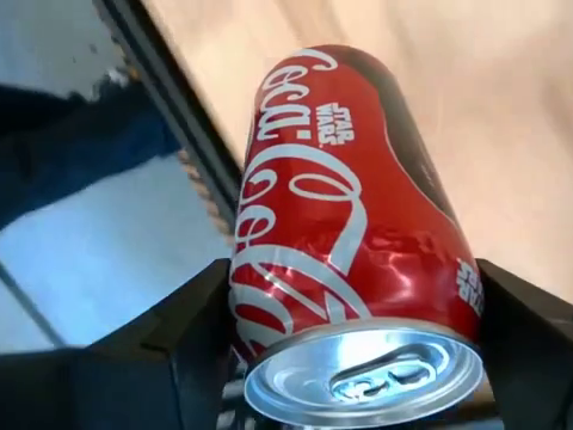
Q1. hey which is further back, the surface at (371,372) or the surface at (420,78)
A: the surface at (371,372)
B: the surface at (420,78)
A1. B: the surface at (420,78)

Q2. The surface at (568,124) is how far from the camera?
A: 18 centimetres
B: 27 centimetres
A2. A: 18 centimetres

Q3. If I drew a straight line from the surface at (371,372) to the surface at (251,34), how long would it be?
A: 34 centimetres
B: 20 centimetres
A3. B: 20 centimetres

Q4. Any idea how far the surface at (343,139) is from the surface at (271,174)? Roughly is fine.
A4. 2 centimetres

